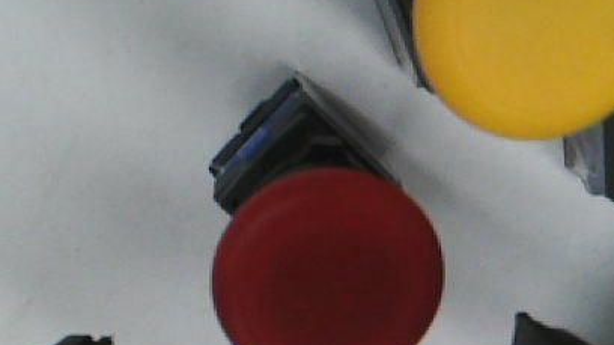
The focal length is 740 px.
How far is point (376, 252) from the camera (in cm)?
11.8
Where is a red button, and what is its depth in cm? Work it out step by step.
Location: (327, 276)
Edges: (212, 277), (441, 277)
Span in pixels = 441 - 212 = 229 px
True span: about 3.8 cm
Depth = focal length * true span / span in pixels = 740 * 3.8 / 229 = 12.3 cm
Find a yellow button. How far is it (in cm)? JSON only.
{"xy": [544, 12], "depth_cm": 10.7}
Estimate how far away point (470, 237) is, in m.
0.202
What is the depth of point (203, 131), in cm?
18.7
